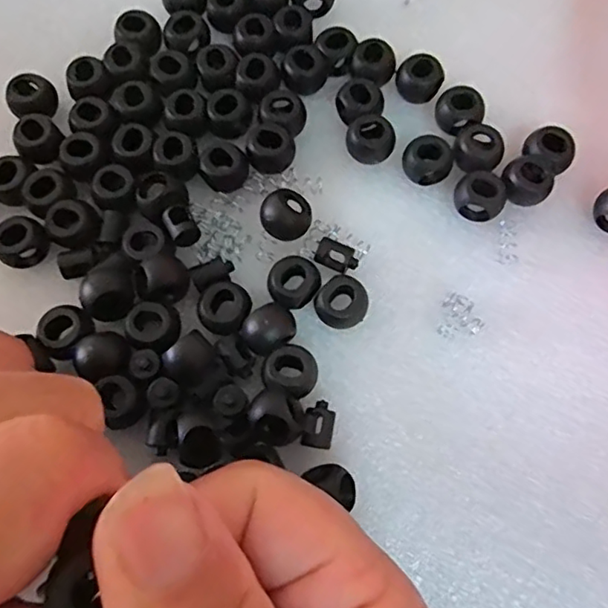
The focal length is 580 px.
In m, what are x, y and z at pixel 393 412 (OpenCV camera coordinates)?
(0.030, 0.036, 0.195)

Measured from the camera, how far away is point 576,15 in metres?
0.24

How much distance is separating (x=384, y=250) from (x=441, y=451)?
7.2 centimetres

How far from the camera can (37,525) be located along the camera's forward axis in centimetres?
9.5

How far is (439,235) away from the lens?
0.21 m

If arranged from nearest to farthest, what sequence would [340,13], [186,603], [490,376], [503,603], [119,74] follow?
[186,603] → [503,603] → [490,376] → [119,74] → [340,13]

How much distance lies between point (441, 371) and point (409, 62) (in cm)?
11.6

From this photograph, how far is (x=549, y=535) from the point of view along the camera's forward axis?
0.18m

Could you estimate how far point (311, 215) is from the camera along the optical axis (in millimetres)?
209

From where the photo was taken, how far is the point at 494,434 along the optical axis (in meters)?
0.19

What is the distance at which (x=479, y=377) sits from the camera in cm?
19.7

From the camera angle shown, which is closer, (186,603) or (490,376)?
(186,603)

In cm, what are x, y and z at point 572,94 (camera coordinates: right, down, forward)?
(10.5, -8.2, 22.8)

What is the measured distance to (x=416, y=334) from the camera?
20.3 centimetres

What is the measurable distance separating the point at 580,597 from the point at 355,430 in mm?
83

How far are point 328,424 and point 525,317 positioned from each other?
0.08m

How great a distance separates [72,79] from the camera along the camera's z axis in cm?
21.9

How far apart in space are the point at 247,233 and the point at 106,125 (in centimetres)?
6.5

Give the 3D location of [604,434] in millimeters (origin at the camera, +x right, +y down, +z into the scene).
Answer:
(99, 43, 192)

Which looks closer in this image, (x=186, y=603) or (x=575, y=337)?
(x=186, y=603)

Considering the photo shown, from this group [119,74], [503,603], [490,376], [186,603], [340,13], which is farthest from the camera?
[340,13]

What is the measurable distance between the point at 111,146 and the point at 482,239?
5.42 inches
